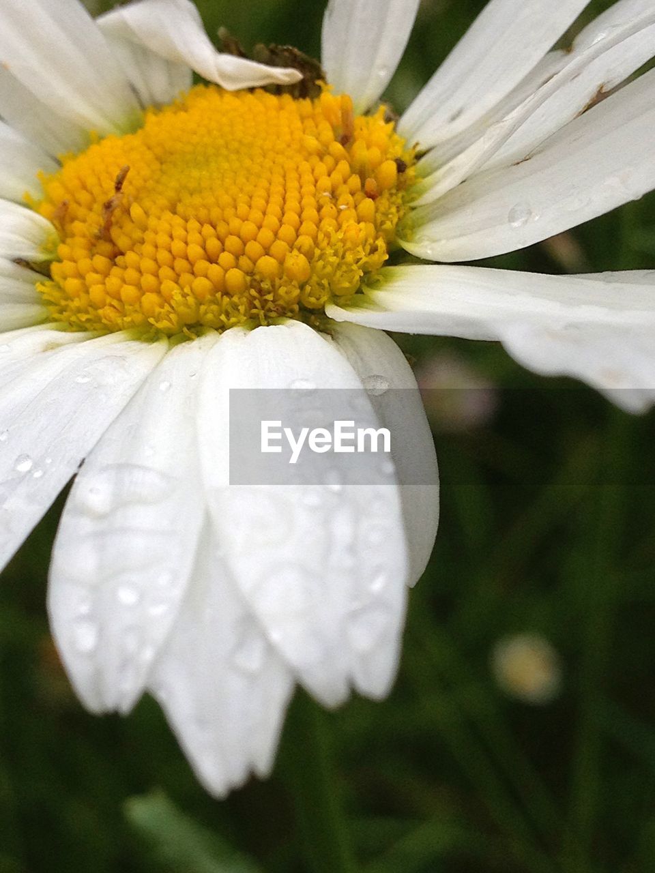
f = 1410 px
Tell me the distance between point <118, 522> and the small insect on flower seen at <111, 203>. Report lengths in cm. Round it. Leave out the unit. 2
What's the distance from my viewpoint to the small insect on flower seen at <111, 203> in cm? Round it. Leave out the unit. 7
camera to point <461, 114> distance pls
Report lengths in cm. Round it. Leave out the unit. 7
Find the distance between the white daisy petal seen at <129, 537> and the camera. Report lengths in cm. Round it. Leave out the unit. 5
How far is point <273, 201> located from the white daisy petal seen at <129, 537> in cm? Round it. Leave out the unit. 2
